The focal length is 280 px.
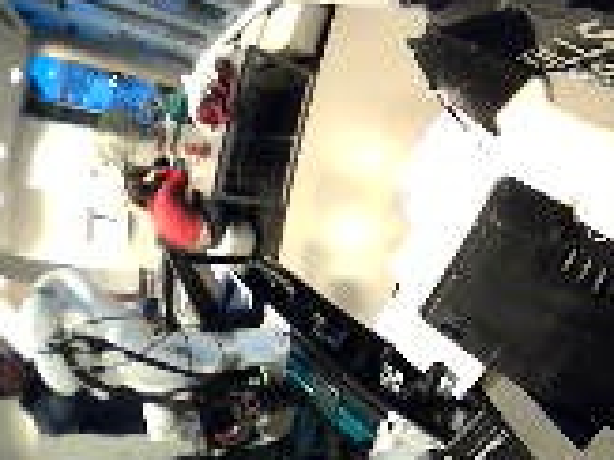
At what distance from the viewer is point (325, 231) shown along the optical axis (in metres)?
0.717

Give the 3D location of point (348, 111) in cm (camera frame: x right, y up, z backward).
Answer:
(9.7, 29.9, -67.5)

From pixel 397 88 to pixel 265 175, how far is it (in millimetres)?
1868

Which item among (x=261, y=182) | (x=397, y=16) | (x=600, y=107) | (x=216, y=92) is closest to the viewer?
(x=600, y=107)

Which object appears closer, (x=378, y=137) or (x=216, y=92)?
(x=378, y=137)

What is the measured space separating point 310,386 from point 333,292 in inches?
9.37

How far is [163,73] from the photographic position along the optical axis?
5.169 m

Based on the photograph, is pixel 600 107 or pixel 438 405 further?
pixel 438 405

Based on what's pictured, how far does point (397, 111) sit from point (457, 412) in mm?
868

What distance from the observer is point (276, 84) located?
2337 millimetres

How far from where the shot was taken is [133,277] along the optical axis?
584.9 cm

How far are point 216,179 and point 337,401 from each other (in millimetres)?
1300

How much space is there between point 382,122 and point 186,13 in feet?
15.253

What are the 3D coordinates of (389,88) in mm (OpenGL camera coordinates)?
(175, 314, -563)

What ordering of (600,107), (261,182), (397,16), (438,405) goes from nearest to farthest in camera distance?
1. (600,107)
2. (397,16)
3. (438,405)
4. (261,182)

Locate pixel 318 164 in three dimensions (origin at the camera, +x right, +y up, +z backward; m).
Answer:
(0.027, 0.178, -0.765)

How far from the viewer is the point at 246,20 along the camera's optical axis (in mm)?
2744

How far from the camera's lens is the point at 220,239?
228.1 centimetres

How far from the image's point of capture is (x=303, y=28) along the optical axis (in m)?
1.776

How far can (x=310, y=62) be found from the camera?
1999 mm

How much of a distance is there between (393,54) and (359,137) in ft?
0.705

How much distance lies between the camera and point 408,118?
0.519 metres

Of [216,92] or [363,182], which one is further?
[216,92]
